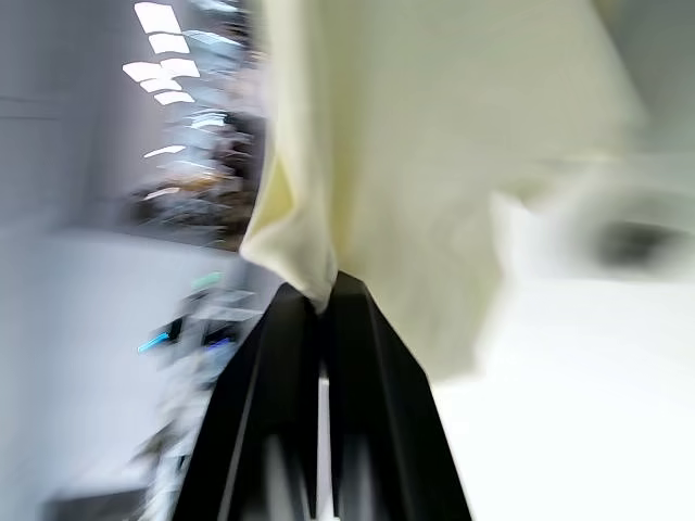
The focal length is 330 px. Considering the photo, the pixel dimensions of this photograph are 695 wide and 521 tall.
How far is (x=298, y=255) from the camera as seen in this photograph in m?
0.076

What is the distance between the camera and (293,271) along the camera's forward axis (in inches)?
2.95

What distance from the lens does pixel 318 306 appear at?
7.3 cm

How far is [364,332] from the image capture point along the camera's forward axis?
66mm
